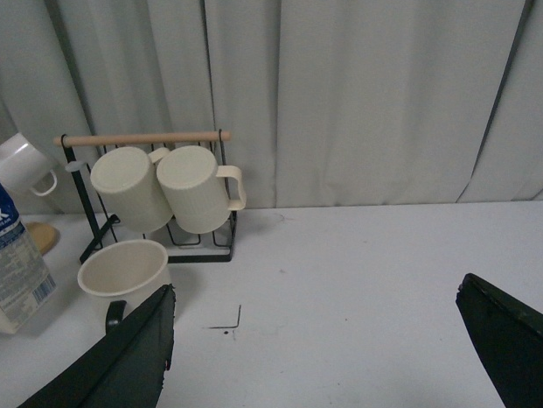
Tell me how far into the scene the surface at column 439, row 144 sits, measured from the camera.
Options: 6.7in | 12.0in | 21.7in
21.7in
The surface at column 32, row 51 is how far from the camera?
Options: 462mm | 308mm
462mm
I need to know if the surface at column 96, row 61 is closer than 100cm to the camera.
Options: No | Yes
Yes
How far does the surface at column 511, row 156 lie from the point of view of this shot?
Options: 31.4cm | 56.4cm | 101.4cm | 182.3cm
56.4cm
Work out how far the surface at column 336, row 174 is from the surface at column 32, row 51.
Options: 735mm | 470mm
470mm
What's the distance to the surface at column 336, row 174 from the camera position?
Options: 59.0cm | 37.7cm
59.0cm
